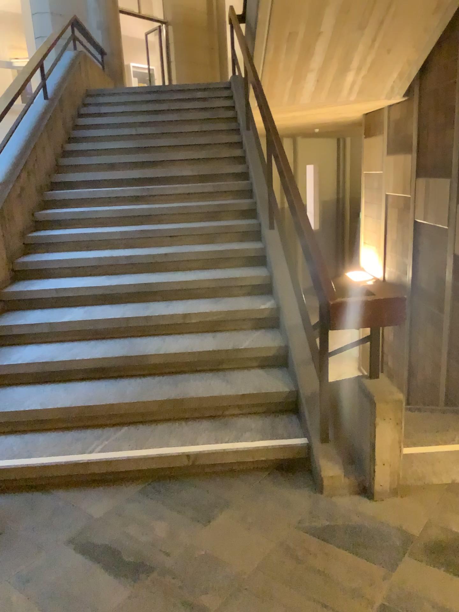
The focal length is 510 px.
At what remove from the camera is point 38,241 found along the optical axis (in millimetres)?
4102

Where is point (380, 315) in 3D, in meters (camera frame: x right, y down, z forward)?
(0.64, 0.07, 2.12)

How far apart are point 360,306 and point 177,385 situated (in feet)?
4.36

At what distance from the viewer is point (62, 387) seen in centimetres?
303

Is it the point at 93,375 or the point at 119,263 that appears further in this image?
the point at 119,263

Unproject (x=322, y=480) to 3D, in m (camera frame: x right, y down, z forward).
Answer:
(0.45, 0.87, 2.43)

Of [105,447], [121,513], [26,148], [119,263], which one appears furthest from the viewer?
[26,148]

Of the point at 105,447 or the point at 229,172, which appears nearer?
the point at 105,447

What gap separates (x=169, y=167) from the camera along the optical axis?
4.94m

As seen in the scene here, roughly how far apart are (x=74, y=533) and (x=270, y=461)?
98 centimetres

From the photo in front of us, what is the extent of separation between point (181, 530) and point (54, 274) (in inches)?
89.6

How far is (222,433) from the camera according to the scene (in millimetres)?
2693

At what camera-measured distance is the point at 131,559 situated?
203 cm

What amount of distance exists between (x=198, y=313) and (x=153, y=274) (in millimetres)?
539

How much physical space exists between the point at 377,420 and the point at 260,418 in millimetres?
767

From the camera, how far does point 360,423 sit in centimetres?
257

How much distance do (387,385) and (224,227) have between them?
238 centimetres

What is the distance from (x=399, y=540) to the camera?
205 cm

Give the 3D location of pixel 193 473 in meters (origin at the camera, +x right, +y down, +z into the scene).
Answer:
(-0.18, 0.88, 2.56)

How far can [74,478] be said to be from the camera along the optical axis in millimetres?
2541

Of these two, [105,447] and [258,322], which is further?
[258,322]

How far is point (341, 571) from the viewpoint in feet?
6.28

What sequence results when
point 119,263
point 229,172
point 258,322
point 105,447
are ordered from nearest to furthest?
point 105,447 < point 258,322 < point 119,263 < point 229,172
